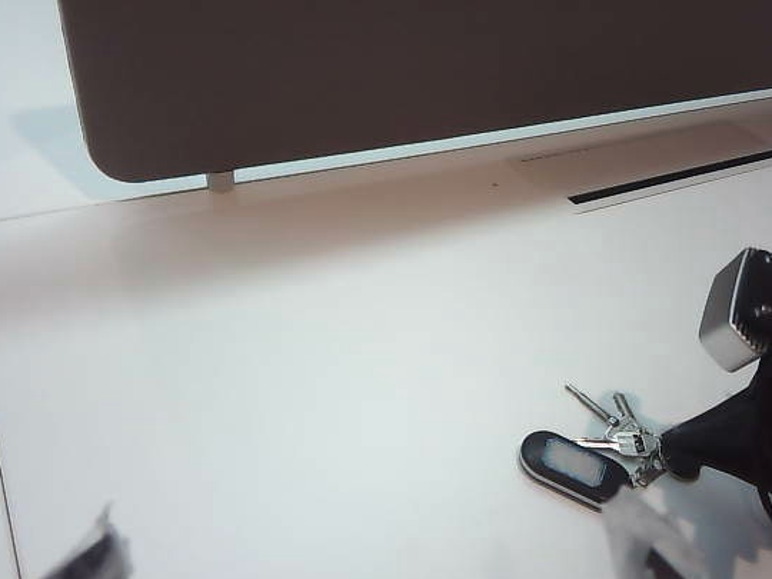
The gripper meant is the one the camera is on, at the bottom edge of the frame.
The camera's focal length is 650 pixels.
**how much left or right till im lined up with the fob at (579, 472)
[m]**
right: 0.096 meters

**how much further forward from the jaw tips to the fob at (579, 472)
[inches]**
8.9 inches

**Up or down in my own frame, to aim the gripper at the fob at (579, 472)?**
down

